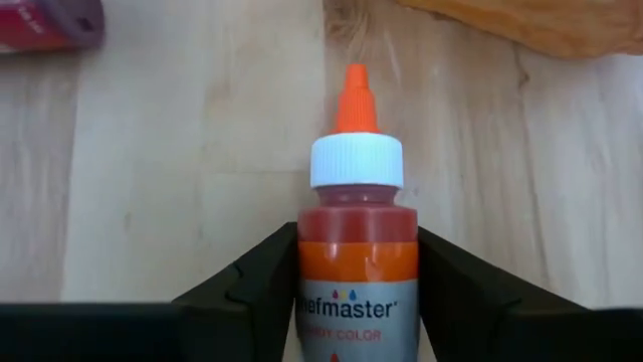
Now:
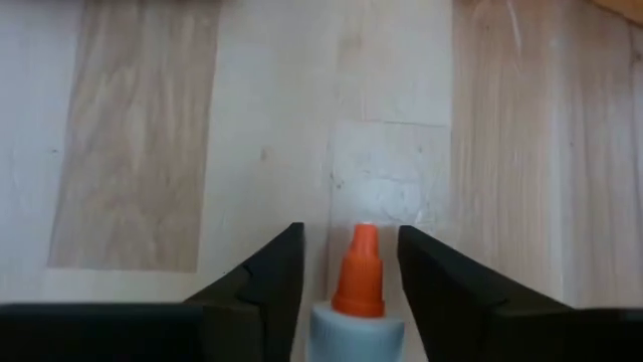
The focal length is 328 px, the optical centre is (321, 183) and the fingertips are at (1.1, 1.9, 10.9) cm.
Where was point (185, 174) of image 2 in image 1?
[44, 245]
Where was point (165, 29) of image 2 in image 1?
[21, 98]
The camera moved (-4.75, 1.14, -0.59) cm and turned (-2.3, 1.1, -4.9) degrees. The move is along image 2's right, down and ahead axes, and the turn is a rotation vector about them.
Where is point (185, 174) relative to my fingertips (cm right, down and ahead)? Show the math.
Same point in image 1: (44, 245)
Lens distortion: small
Without the rotation = (44, 245) rotated by (2.3, -1.1, 4.9) degrees = (31, 208)
Shift in x = 31 - 185 = -154 px
Pixels from centre = 31 - 321 = -290 px
Depth = (focal length × move right - pixels from centre × move ahead) / shift = (328 × (-4.75) - (-290) × (-0.59)) / (-154) = (-1558 - 171.1) / (-154) = -1729.1 / (-154) = 11.2 cm
Right of the camera = (x - centre x) × depth / focal length = (185 - 321) × 11.2 / 328 = -4.6 cm
Down from the camera = (y - centre y) × depth / focal length = (174 - 183) × 11.2 / 328 = -0.3 cm
From the fingertips = (right, down, depth) - fingertips = (-4.6, -0.3, 11.2) - (1.1, 1.9, 10.9) = (-5.7, -2.2, 0.3) cm
If I closed now, would that point be between the fingertips? no
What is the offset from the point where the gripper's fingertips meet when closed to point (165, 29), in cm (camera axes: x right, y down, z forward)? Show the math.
Same point in image 1: (21, 98)
Lens distortion: small
Without the rotation = (21, 98) rotated by (2.3, -1.1, 4.9) degrees = (14, 56)
Shift in x = 14 - 165 = -151 px
Pixels from centre = 14 - 321 = -307 px
Depth = (focal length × move right - pixels from centre × move ahead) / shift = (328 × (-4.75) - (-307) × (-0.59)) / (-151) = (-1558 - 181.13) / (-151) = -1739.13 / (-151) = 11.5 cm
Right of the camera = (x - centre x) × depth / focal length = (165 - 321) × 11.5 / 328 = -5.5 cm
Down from the camera = (y - centre y) × depth / focal length = (29 - 183) × 11.5 / 328 = -5.4 cm
From the fingertips = (right, down, depth) - fingertips = (-5.5, -5.4, 11.5) - (1.1, 1.9, 10.9) = (-6.6, -7.3, 0.6) cm
If I closed now, would that point be between the fingertips? no
